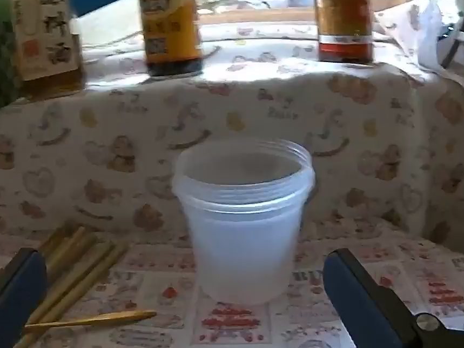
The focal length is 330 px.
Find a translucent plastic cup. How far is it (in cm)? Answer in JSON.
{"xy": [241, 191], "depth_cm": 18.6}
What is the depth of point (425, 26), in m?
0.27
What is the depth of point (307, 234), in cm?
29.8
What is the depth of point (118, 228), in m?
0.33
